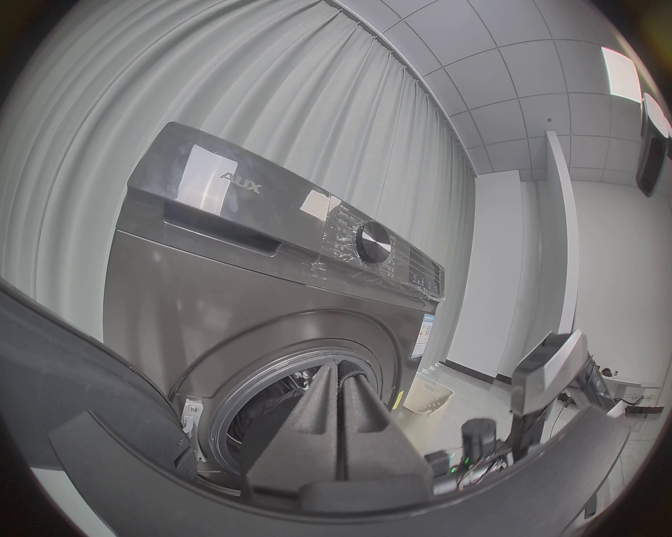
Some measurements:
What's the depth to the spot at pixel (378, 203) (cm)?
That's 104.2 cm.

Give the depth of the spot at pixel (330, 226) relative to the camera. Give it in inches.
It's about 8.9 in away.

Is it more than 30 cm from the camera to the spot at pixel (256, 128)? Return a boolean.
true

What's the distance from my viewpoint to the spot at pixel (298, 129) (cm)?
Around 72.5 cm.

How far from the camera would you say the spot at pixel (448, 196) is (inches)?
63.9 in from the camera.

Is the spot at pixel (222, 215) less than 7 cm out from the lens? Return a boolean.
false

